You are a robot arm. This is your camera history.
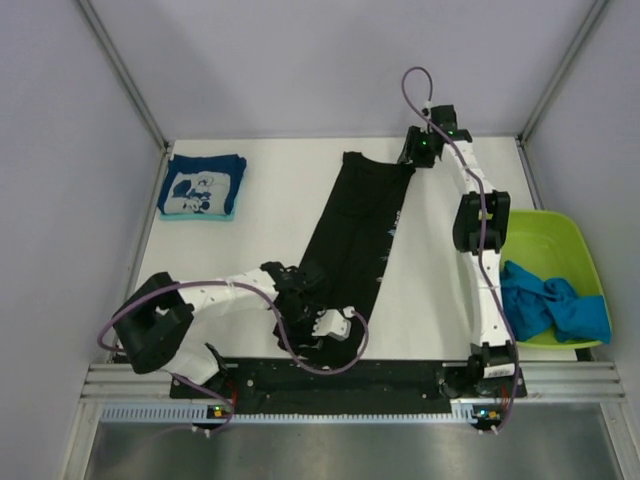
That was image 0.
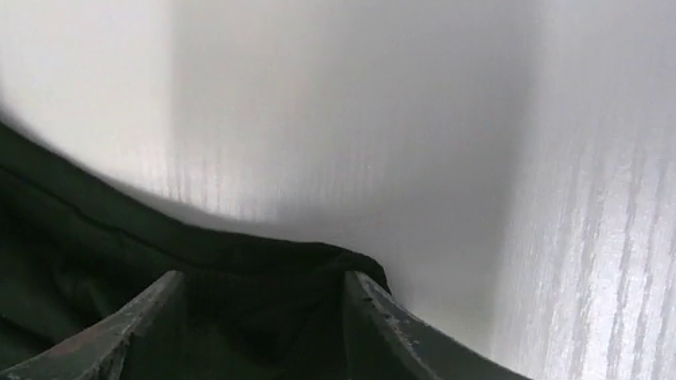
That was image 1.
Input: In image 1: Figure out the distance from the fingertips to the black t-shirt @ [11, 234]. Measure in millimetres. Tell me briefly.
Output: Something like 104 mm.
